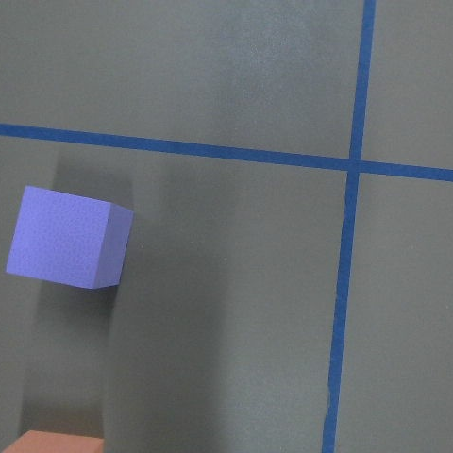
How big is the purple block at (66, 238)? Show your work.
Actual size ≈ 8.0 cm
Endpoints: (15, 228), (125, 251)
Size in the image = √((125 - 15)² + (251 - 228)²) = 112 px
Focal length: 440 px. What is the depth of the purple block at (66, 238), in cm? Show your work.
Distance from the camera = focal length · actual size / size in the image = 440 · 8.0 / 112 = 31.4 cm
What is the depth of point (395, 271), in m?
0.355
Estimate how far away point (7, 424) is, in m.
0.344
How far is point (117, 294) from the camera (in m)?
0.351
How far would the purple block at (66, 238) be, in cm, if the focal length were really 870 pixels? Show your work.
Distance from the camera = focal length · actual size / size in the image = 870 · 8.0 / 112 = 62.1 cm
